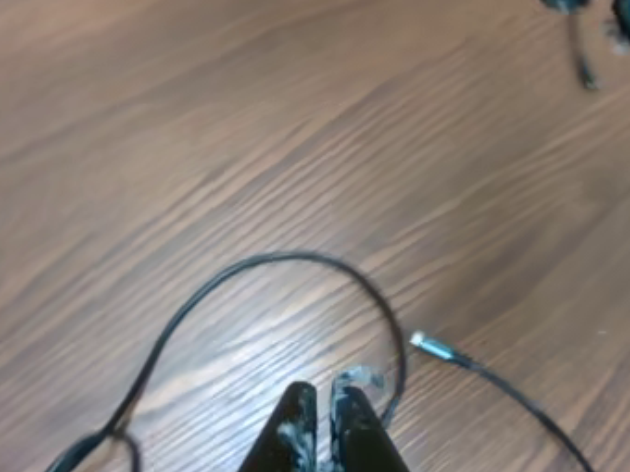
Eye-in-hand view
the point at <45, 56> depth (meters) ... 0.489
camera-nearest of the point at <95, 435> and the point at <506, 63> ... point at <95, 435>
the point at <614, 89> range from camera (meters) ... 0.533
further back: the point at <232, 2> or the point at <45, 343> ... point at <232, 2>
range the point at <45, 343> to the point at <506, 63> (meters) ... 0.436
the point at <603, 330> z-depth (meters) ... 0.425
